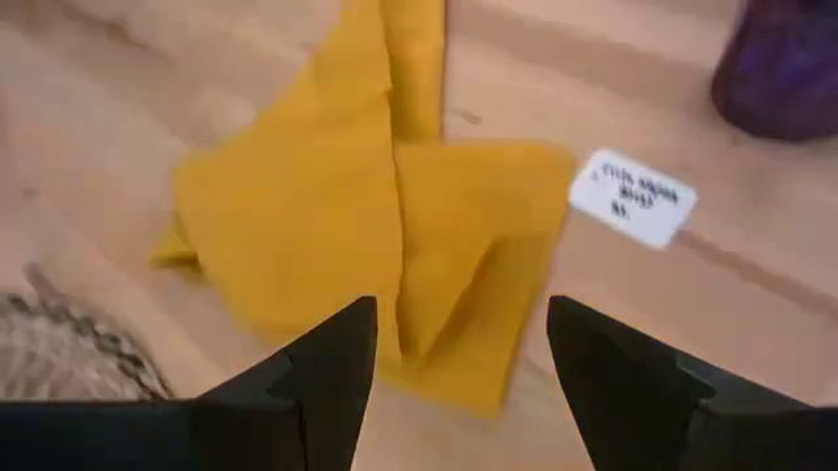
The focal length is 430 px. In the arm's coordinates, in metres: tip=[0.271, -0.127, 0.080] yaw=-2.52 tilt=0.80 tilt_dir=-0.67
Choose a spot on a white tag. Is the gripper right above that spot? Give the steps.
White tag: pixel (631, 196)
Going straight down, the gripper lands at: (501, 354)
Gap right in the picture ≈ 0.065 m
Gap up in the picture ≈ 0.070 m
Picture right, in the arm's axes = (cos(yaw), sin(yaw)) = (cos(-2.52), sin(-2.52)) = (-0.813, -0.582)
Picture up, in the arm's axes = (-sin(yaw), cos(yaw)) = (0.582, -0.813)
Move = gap right × picture right + gap up × picture up = 0.065 × (-0.813, -0.582) + 0.070 × (0.582, -0.813) = (-0.012, -0.095) m
New position = tip + move = (0.271, -0.127) + (-0.012, -0.095) = (0.259, -0.222) m
Distance to move = √((-0.012)² + (-0.095)²) = 0.096 m
Lined up (within 0.02 m)? 0.096 ≥ 0.02, so no
